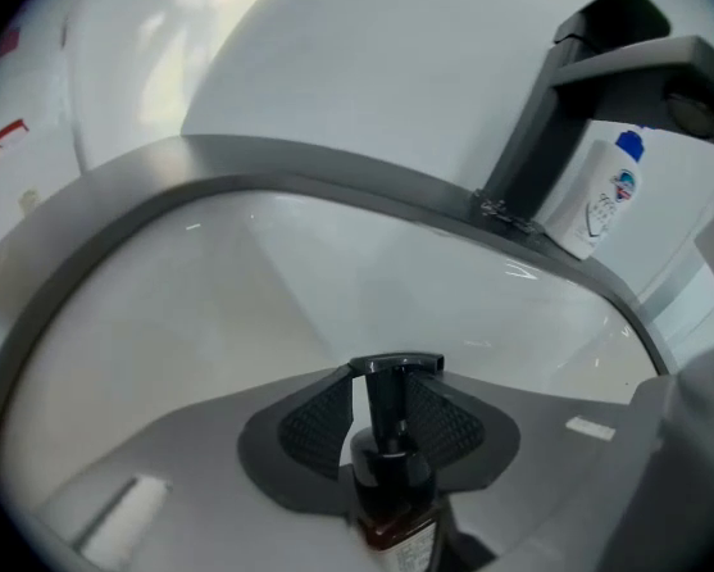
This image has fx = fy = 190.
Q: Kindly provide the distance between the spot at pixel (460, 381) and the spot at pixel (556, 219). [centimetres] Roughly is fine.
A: That's roughly 19 centimetres.
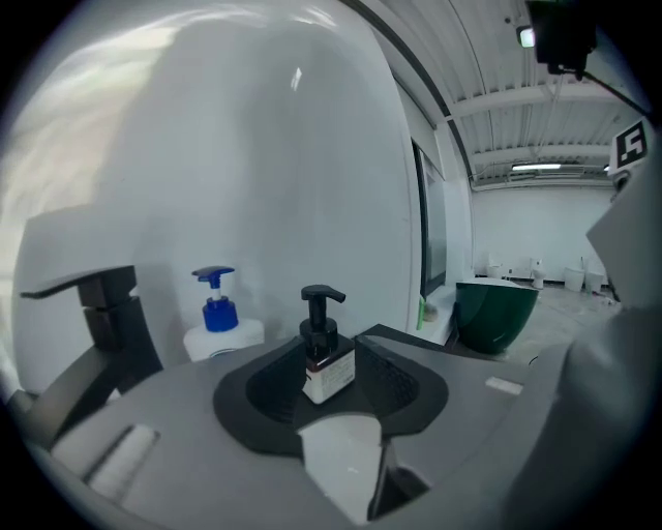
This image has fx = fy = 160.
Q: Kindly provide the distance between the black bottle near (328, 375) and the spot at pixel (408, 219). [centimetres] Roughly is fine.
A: That's roughly 46 centimetres.
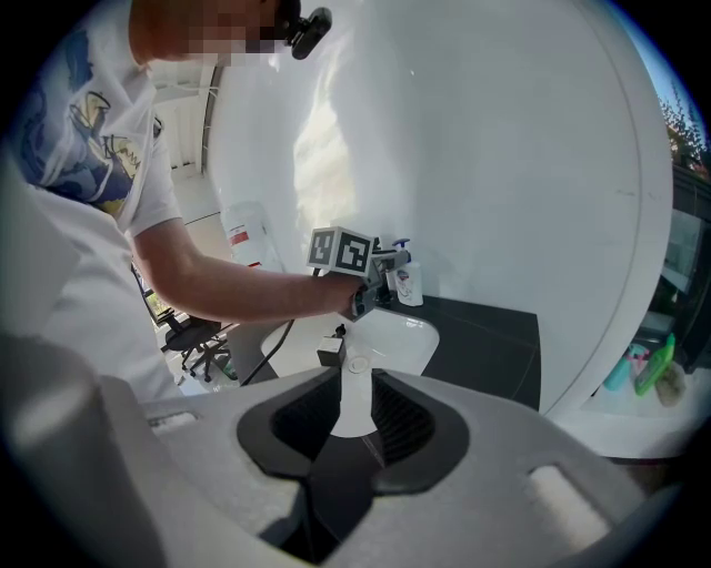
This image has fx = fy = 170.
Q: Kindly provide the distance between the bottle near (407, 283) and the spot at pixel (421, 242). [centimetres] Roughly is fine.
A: That's roughly 11 centimetres.
